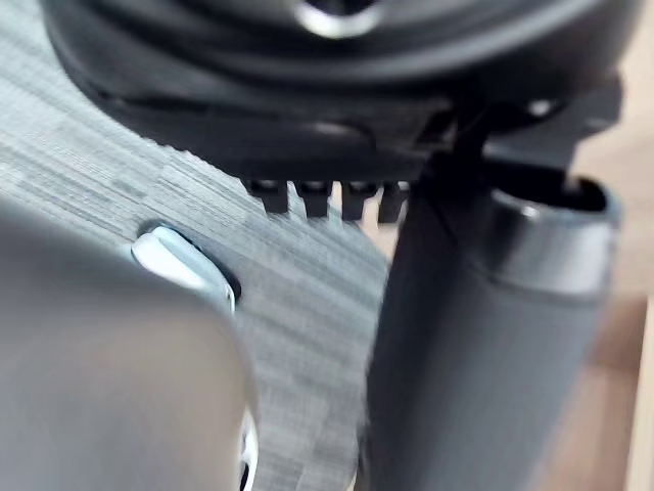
camera proximity point (103, 323) vs point (245, 294) - Point (103, 323)
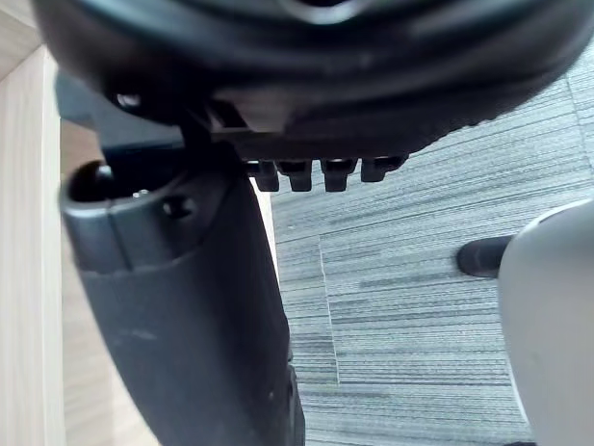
camera proximity point (414, 279) vs point (40, 265) - Point (40, 265)
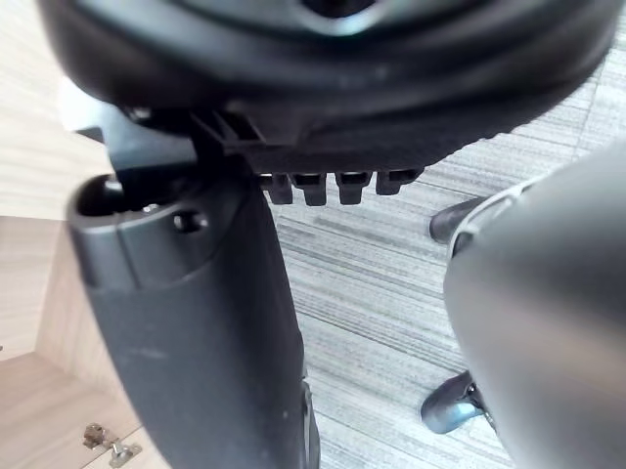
camera proximity point (18, 30) vs point (62, 135) - Point (18, 30)
